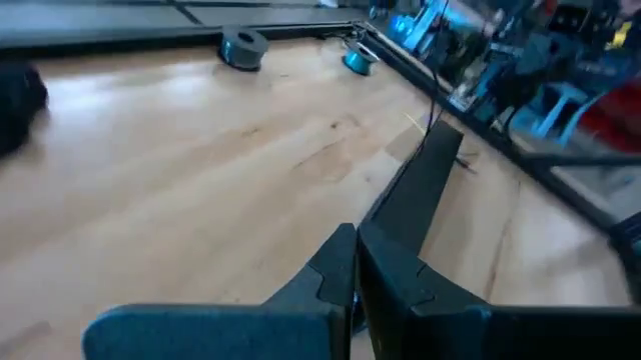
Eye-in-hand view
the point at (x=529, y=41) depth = 50.6 centimeters
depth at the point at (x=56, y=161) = 25.2 centimeters
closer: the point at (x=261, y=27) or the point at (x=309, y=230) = the point at (x=309, y=230)
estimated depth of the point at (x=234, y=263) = 26.6 centimeters
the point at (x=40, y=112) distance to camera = 27.5 centimeters
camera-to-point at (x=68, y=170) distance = 25.3 centimeters
